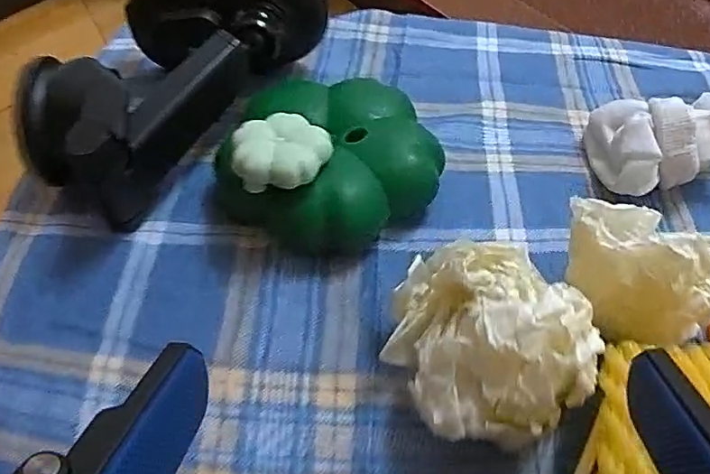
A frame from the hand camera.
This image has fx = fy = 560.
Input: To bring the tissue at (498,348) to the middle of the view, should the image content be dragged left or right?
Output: left
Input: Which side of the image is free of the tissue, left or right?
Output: left
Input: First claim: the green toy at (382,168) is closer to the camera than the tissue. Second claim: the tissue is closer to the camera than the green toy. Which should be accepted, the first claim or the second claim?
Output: the second claim
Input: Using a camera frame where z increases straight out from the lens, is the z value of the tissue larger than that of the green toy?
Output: no
